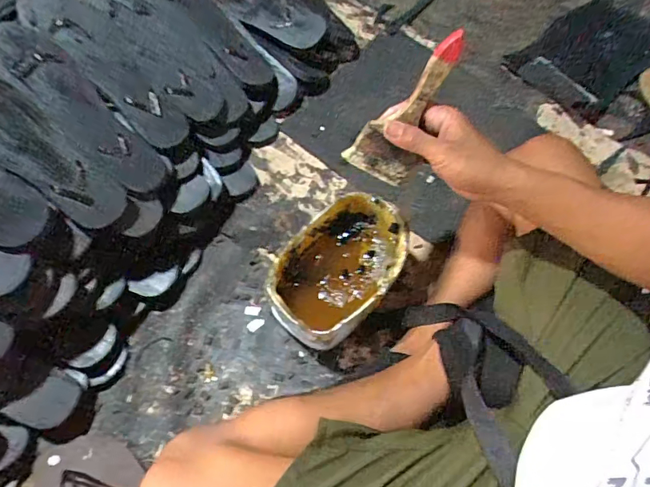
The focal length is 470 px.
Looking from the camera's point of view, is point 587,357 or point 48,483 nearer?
point 587,357

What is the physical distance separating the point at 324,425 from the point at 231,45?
586 millimetres

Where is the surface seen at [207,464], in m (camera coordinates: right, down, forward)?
(-0.109, 0.206, 0.441)

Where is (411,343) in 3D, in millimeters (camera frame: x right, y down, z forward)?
(110, 127, 602)

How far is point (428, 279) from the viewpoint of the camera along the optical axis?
2.266 ft

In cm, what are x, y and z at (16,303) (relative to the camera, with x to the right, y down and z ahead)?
(-35.1, 6.9, 54.0)

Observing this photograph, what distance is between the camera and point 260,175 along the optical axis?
0.768m

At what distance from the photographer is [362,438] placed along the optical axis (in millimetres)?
477

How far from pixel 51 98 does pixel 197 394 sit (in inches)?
16.36

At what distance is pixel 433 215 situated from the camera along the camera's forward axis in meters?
0.701

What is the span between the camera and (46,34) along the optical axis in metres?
0.592

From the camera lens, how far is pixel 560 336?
50.6cm

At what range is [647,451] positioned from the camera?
0.261m

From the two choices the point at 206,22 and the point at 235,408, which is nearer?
the point at 235,408

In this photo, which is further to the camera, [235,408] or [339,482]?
[235,408]

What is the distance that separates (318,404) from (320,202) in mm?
332

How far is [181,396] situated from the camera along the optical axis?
2.075 ft

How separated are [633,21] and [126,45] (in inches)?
31.95

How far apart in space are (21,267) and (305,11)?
59.9 cm

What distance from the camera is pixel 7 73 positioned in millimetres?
544

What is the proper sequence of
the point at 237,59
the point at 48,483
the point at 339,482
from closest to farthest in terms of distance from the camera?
the point at 339,482 < the point at 48,483 < the point at 237,59

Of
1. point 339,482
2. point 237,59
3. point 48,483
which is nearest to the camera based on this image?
point 339,482

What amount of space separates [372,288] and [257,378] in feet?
0.645
